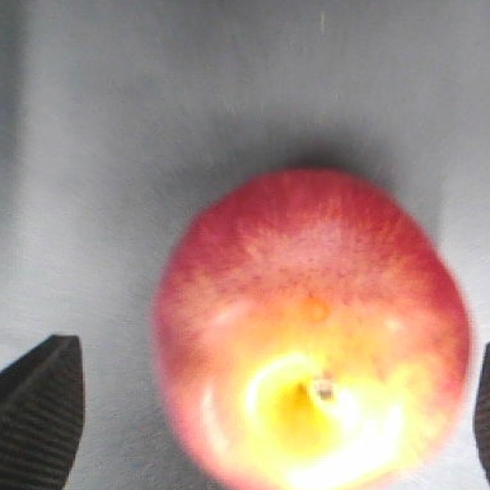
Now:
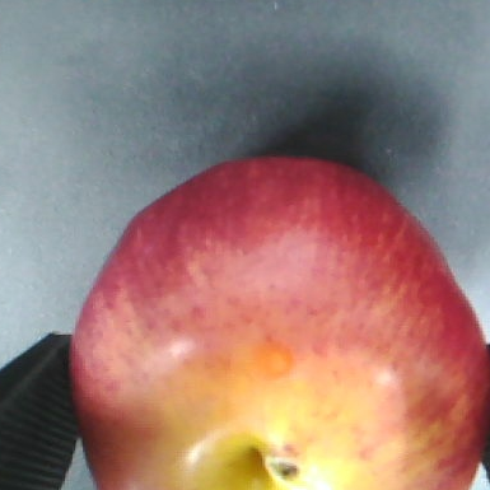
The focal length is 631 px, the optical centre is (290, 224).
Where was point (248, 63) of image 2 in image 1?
[270, 95]
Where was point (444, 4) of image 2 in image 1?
[422, 54]
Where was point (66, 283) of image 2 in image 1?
[113, 272]
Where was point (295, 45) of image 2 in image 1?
[307, 82]
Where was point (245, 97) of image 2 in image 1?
[266, 122]
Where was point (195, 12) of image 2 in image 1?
[229, 55]
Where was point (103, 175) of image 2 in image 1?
[149, 182]
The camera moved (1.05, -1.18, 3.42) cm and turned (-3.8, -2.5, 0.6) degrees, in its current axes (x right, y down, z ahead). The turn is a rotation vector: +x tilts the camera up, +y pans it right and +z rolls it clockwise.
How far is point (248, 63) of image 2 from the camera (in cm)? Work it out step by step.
In image 1: (270, 95)
Lens distortion: small
Corrected for the turn = (270, 95) rotated by (3.8, 2.5, -0.6) degrees = (296, 51)
Disparity in x = 296 − 248 = 48 px
Pixels from centre = 296 − 290 = 6 px
Depth = (focal length × move right − pixels from centre × move ahead) / disparity = (631 × 1.05 − 6 × 3.42) / 48 = (662.55 − 20.52) / 48 = 642.03 / 48 = 13.4 cm
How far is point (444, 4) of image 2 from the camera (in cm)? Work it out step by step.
In image 1: (422, 54)
Lens distortion: small
Corrected for the turn = (422, 54) rotated by (3.8, 2.5, -0.6) degrees = (452, 5)
Disparity in x = 452 − 444 = 8 px, too small to triangulate
Estimated depth ≈ 12.9 cm
